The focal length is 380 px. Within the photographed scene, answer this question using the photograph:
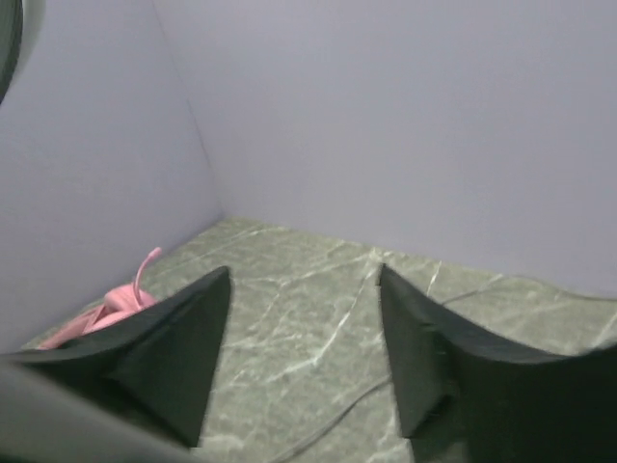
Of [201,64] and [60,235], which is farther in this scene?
[201,64]

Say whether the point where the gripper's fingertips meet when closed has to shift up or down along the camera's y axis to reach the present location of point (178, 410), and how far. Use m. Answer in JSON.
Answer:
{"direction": "down", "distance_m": 0.028}

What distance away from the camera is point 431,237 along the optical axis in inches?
24.40

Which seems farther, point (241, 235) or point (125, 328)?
point (241, 235)

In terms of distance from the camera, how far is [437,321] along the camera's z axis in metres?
0.09

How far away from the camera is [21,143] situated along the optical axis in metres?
0.61

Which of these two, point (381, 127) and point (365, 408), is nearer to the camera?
point (365, 408)

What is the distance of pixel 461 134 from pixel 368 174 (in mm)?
169

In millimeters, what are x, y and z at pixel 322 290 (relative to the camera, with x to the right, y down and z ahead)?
(11, 99, 613)

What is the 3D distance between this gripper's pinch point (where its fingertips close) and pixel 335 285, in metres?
0.48

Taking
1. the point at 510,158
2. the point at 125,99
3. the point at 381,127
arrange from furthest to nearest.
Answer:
the point at 125,99, the point at 381,127, the point at 510,158

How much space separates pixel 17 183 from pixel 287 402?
1.829ft

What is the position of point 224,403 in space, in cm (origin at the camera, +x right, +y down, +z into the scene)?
(-11.1, 21.1, 45.7)

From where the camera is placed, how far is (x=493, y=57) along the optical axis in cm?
44.2

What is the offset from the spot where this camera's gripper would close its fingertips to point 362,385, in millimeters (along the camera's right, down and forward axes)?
(61, 165, 295)

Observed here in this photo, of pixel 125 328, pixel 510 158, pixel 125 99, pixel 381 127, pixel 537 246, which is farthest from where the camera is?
pixel 125 99

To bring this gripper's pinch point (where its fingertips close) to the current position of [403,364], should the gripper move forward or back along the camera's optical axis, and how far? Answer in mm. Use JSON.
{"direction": "back", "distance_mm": 42}

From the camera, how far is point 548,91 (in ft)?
1.40

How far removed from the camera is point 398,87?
0.53m

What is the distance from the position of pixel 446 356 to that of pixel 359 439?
36.9 cm

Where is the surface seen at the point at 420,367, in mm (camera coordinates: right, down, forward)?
(25, 33, 90)

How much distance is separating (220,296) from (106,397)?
7.1 centimetres

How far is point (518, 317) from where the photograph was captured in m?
0.49

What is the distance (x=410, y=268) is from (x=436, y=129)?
8.79 inches

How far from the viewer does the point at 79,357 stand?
6.2 cm

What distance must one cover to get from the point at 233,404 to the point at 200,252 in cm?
41.7

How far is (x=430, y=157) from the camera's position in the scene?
1.817 feet
